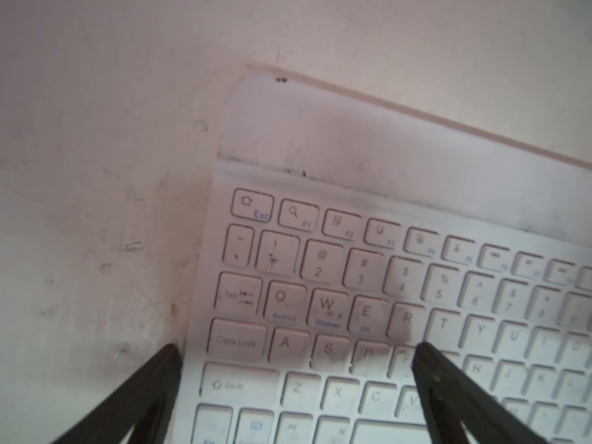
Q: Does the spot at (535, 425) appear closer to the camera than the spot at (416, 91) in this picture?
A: no
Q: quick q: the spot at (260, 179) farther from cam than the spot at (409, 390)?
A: no
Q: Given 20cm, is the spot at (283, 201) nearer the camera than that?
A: yes
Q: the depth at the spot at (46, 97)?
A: around 7.8cm
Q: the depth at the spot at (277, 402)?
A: around 10.6cm
